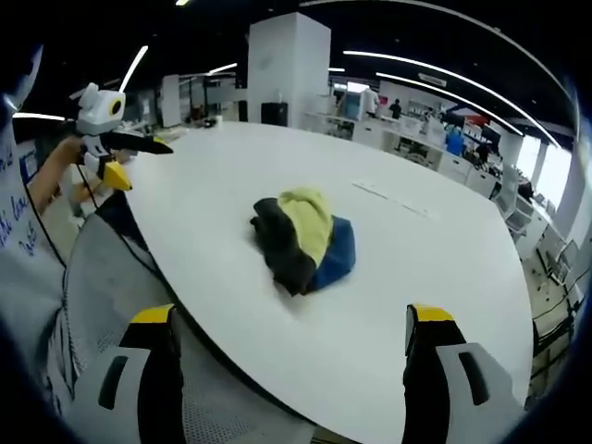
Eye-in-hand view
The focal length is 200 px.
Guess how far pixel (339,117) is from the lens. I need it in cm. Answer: 231.2 centimeters
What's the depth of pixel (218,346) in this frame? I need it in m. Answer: 0.214 meters
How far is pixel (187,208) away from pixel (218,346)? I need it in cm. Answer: 37.4 centimeters
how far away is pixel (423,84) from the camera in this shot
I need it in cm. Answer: 399.2 centimeters
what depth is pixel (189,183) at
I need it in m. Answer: 0.587 meters
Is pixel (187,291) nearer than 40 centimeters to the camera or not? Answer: yes
